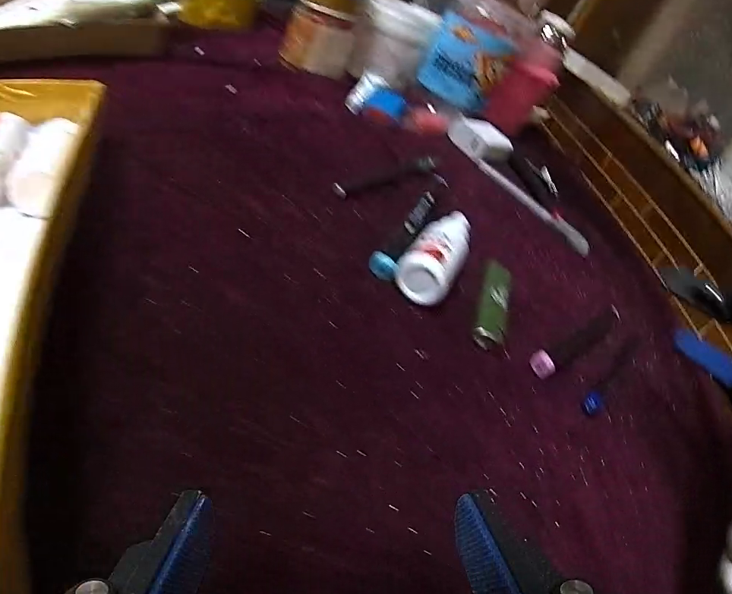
> How far does the white bottle located at [433, 258] lie from the point of view of this shot?
10.4 in.
> What's the depth of the spot at [210, 199] in this frame?
10.6 in.
> Could you estimate how far the cardboard box located at [15, 38] is from the camera?
11.1 in.
> Tell me how far into the scene the lighter located at [494, 303] sits, measured from the camera.
11.5 in.
> In three-dimensional space, how far apart are the white bottle located at [433, 258] and the cardboard box located at [15, 38]?
16.0 in.
